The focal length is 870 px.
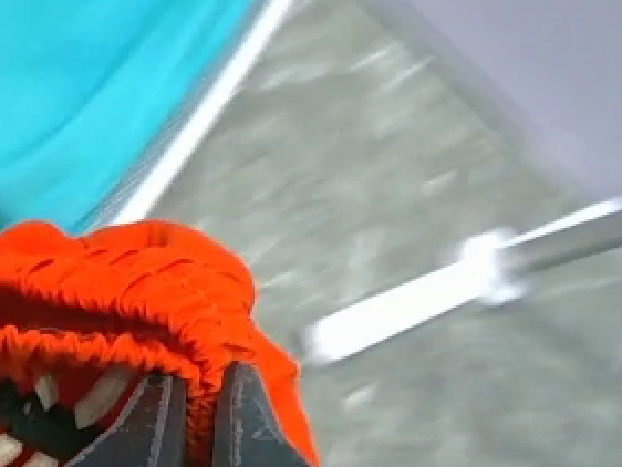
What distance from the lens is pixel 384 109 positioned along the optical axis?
686 millimetres

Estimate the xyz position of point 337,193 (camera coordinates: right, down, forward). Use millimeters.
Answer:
(18, -28, 630)

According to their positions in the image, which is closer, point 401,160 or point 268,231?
point 268,231

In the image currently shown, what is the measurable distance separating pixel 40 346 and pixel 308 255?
0.463 m

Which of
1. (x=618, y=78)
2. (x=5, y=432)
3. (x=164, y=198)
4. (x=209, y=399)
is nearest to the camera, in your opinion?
(x=209, y=399)

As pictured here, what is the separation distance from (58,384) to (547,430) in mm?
612

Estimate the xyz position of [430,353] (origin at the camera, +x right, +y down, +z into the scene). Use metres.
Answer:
(0.087, 0.088, 0.639)

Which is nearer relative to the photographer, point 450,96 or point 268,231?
point 268,231

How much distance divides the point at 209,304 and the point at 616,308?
71.1cm

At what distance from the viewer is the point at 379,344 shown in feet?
2.007

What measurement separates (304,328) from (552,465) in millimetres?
250

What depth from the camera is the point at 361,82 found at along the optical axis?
679mm

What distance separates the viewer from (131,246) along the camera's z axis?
165 mm

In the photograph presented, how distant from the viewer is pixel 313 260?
59.8cm

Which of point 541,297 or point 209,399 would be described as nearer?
point 209,399

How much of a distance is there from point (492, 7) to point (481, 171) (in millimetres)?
131

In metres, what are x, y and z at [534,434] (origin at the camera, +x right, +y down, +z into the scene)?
(0.173, 0.157, 0.681)

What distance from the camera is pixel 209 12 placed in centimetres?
48.9

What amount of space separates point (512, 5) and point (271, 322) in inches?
12.61

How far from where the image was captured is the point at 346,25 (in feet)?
2.257

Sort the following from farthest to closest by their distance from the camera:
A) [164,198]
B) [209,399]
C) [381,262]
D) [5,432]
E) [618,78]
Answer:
1. [618,78]
2. [381,262]
3. [164,198]
4. [5,432]
5. [209,399]

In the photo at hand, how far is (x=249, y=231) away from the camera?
0.572 metres

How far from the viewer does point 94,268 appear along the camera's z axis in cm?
15.0
